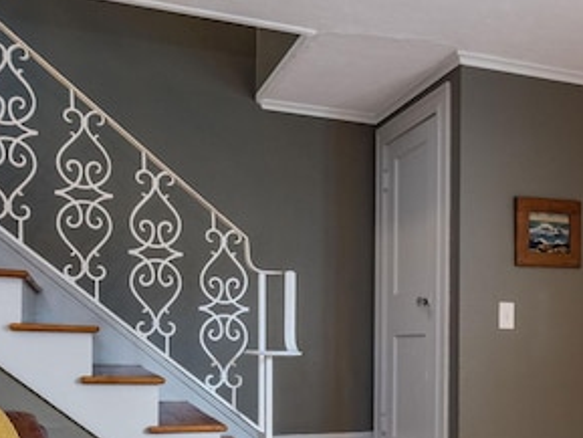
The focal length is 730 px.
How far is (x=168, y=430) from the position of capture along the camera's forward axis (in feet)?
9.12

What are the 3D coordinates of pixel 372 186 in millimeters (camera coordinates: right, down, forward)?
(499, -186, 4490)

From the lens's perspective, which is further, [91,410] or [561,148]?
[561,148]

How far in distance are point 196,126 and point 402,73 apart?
1.25 m

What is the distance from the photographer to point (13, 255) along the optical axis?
10.8 feet

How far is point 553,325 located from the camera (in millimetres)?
3491

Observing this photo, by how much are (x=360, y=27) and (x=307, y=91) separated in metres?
0.91

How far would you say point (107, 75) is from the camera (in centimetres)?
430

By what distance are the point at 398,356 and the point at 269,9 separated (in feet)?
6.38

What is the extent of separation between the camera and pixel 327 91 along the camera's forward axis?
4130 mm

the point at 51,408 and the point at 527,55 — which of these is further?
the point at 527,55

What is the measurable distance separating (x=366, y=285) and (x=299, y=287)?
0.41 m

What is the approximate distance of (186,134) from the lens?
4.32 metres

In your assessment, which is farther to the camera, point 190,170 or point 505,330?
point 190,170

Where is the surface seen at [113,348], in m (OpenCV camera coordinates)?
(-0.91, 0.67, 3.76)

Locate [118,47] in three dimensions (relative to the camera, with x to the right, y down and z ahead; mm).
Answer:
(-959, -936, 4348)

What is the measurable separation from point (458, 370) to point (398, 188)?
1.21 meters

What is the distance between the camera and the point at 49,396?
2.70 metres

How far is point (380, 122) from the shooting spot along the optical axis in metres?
4.47

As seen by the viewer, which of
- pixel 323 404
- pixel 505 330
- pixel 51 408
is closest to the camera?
pixel 51 408

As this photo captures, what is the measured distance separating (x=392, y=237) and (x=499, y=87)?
1.04 m

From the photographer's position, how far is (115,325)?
314cm

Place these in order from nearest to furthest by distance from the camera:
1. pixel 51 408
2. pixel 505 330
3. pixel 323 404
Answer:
pixel 51 408, pixel 505 330, pixel 323 404
